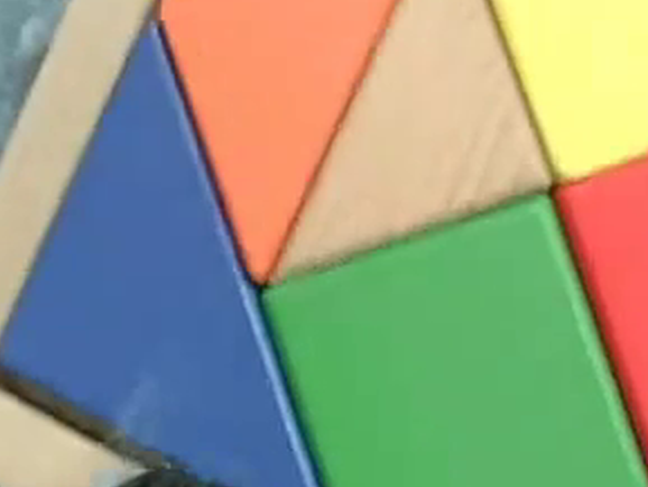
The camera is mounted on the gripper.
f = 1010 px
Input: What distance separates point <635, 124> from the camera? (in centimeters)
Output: Approximately 11.5 cm
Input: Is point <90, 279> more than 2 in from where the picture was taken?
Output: Yes
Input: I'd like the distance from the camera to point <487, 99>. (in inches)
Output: Approximately 4.7 in
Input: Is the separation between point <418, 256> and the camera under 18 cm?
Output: Yes
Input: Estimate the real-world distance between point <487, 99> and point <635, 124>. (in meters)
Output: Approximately 0.016 m
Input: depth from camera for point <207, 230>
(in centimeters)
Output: Approximately 11.9 cm
